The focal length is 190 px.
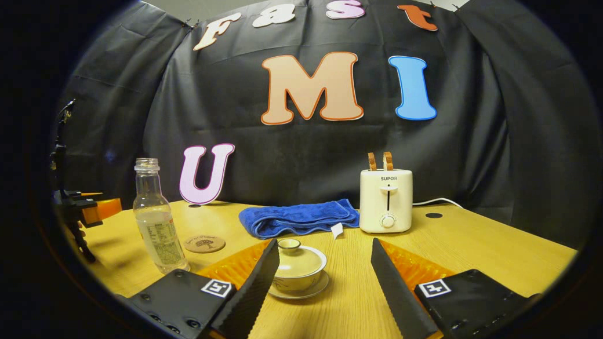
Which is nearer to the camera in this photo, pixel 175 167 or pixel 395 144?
pixel 395 144

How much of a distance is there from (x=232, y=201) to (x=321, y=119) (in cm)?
57.6

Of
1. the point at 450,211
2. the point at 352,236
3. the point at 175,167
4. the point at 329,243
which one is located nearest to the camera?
the point at 329,243

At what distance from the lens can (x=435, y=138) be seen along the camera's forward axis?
0.57 metres

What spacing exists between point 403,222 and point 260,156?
596mm

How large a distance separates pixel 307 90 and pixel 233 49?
1.710 feet

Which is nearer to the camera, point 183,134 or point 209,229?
point 209,229

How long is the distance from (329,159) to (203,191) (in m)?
0.58

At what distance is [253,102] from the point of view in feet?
2.36

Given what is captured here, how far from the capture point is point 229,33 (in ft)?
2.34

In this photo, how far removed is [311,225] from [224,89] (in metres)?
0.76

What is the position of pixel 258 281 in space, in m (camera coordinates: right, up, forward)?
(-0.029, -0.078, 0.094)

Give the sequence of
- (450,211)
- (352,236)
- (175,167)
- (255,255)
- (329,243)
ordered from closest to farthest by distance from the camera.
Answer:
1. (255,255)
2. (329,243)
3. (352,236)
4. (450,211)
5. (175,167)

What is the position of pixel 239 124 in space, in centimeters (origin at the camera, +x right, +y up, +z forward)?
(-27.6, 21.5, 75.8)

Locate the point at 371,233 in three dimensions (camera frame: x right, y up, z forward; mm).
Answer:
(176, -192, 433)

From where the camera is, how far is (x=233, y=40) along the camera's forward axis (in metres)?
0.71

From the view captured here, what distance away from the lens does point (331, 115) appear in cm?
65.0

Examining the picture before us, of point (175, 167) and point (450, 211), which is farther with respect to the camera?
point (175, 167)

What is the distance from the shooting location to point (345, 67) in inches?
23.67

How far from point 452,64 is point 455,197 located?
691 mm

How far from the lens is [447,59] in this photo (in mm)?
501

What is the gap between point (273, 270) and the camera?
125mm

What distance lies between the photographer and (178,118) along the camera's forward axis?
0.82 meters
